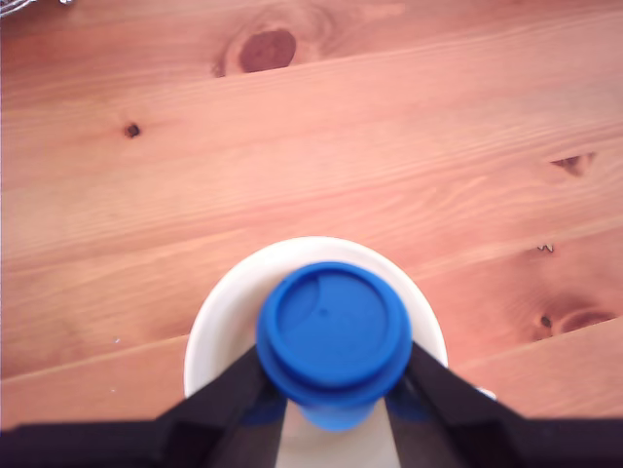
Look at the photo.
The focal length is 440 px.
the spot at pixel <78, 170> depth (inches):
9.3
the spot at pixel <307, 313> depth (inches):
3.8
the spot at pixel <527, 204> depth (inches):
9.9
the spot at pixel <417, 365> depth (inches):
3.8
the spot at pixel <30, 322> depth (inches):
8.3
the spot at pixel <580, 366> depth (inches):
8.9
